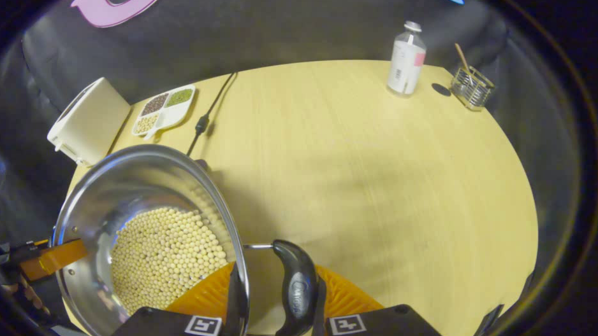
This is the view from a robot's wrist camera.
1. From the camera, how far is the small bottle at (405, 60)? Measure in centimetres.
About 29.5 cm.
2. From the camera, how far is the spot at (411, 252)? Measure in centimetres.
About 21.7 cm.
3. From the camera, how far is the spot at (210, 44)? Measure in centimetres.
About 34.9 cm.
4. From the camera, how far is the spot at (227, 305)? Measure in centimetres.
About 7.4 cm.
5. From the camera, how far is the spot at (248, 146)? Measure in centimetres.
About 31.8 cm.
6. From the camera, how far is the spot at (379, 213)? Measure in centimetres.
About 25.0 cm.
